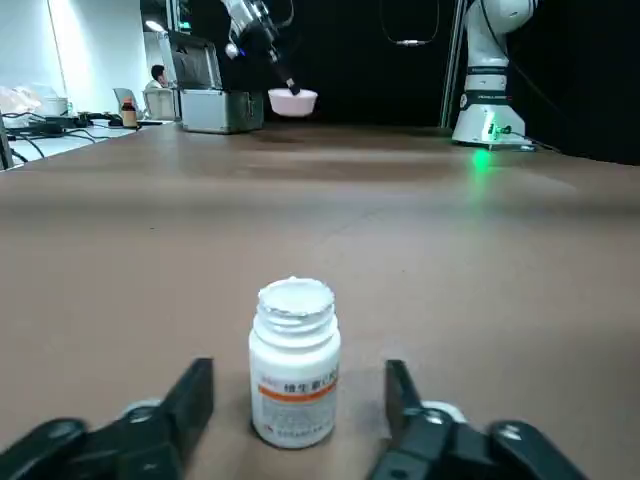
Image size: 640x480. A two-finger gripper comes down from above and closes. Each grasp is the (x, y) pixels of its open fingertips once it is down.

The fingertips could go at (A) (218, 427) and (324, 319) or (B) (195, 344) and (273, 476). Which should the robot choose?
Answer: A

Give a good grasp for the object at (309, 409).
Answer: [[220, 370], [365, 369]]

